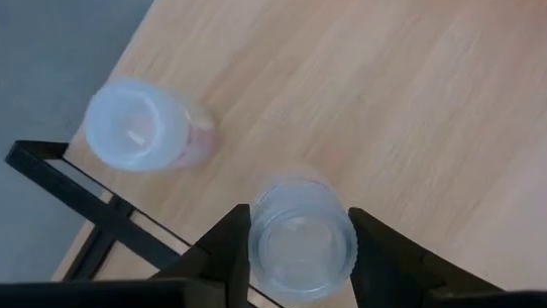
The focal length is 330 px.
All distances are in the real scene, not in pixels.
Measure how far pixel (437, 135) and pixel (224, 15) are from each other.
120 mm.

From where the camera stands, is pixel (527, 272) or pixel (114, 127) closer?
Pixel (114, 127).

Tell me the distance between the camera and pixel (224, 15).
166 mm.

Pixel (16, 228) and pixel (155, 20): which one is nearer to the camera?
Pixel (155, 20).

Tell me the distance from the viewpoint to pixel (437, 135).
158 mm.

